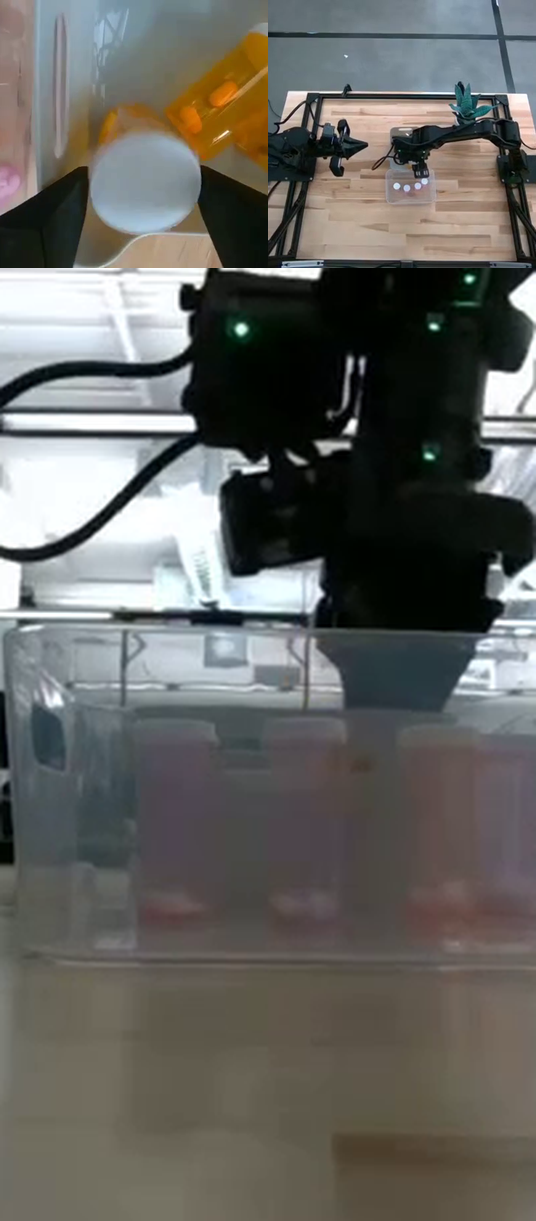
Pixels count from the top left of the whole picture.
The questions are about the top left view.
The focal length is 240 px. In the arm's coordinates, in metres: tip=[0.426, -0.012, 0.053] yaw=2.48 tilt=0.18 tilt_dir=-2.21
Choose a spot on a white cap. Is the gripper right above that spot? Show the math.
White cap: at (145, 182)
Spot straight below the gripper: (145, 175)
Gap right in the picture ≈ -0.001 m
Gap up in the picture ≈ 0.005 m, after correcting for the viewing angle (in raw pixels, the point is below the landing spot)
Picture right, in the arm's axes = (cos(yaw), sin(yaw)) = (cos(2.48), sin(2.48)) = (-0.789, 0.614)
Picture up, in the arm's axes = (-sin(yaw), cos(yaw)) = (-0.614, -0.789)
Move = gap right · picture right + gap up · picture up = -0.001 · (-0.789, 0.614) + 0.005 · (-0.614, -0.789) = (-0.002, -0.005) m
Target = tip + move = (0.426, -0.012) + (-0.002, -0.005) = (0.424, -0.017) m
Length of the move = √((-0.002)² + (-0.005)²) = 0.005 m
Lined up (within 0.02 m)? 0.005 < 0.02, so yes
